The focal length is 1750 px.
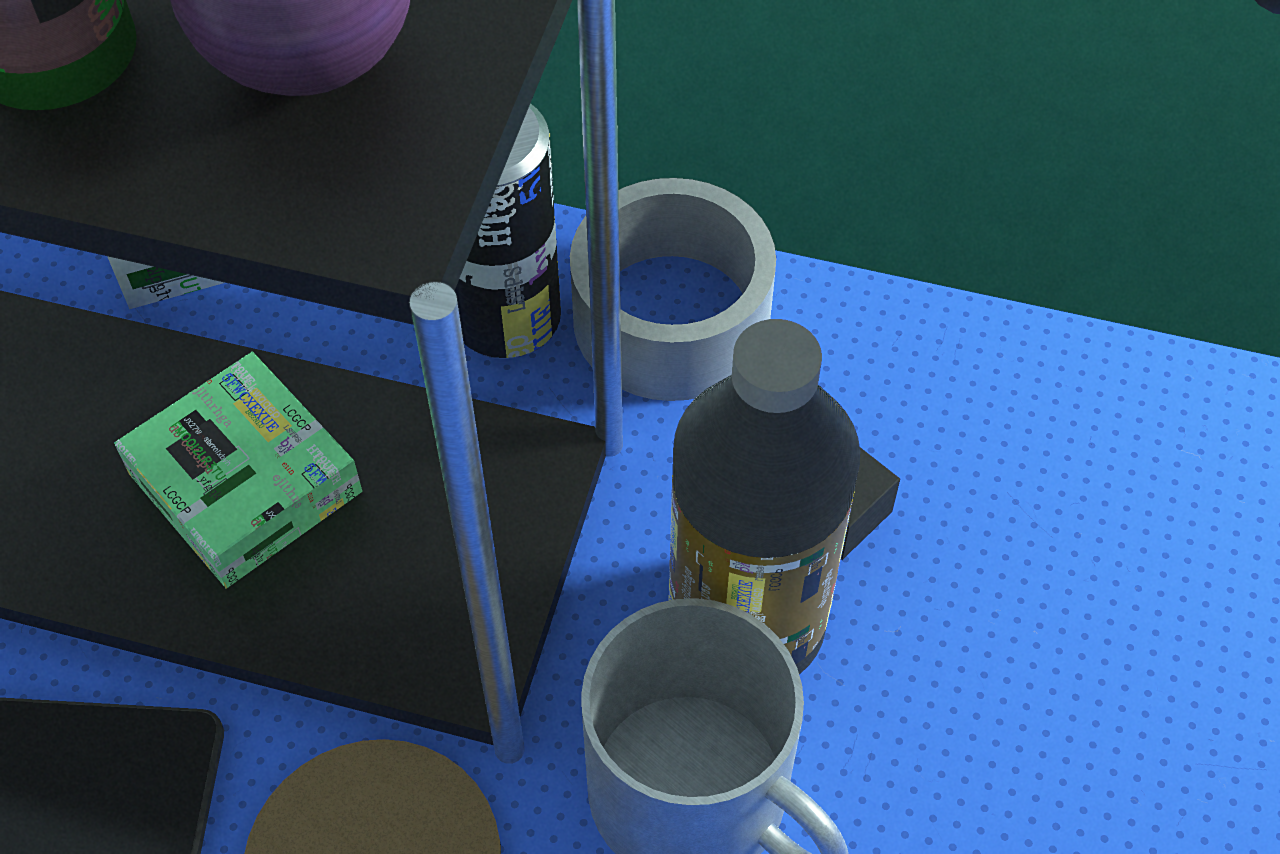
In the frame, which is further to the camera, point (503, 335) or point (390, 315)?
point (503, 335)

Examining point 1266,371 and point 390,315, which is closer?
point 390,315

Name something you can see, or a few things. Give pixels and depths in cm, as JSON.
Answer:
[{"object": "box", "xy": [239, 468], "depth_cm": 75.4}]

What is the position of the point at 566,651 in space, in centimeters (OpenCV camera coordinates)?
(-3.2, 9.7, 75.3)

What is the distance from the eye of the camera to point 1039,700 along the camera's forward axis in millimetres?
741

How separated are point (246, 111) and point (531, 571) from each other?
30.9 centimetres

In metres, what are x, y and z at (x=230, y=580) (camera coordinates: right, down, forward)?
(-0.176, 0.066, 0.752)

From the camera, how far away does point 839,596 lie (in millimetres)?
767

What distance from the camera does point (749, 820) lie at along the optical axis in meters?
0.65

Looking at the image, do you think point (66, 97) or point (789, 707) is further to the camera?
point (789, 707)

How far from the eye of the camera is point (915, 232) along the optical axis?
1.35m

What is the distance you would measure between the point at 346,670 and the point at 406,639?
28mm

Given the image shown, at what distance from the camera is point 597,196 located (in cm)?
64.8

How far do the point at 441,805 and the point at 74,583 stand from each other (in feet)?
0.62

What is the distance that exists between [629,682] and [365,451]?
0.17 m

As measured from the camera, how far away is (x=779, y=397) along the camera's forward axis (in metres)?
0.59

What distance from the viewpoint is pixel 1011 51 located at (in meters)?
1.17

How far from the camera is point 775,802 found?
0.64 metres
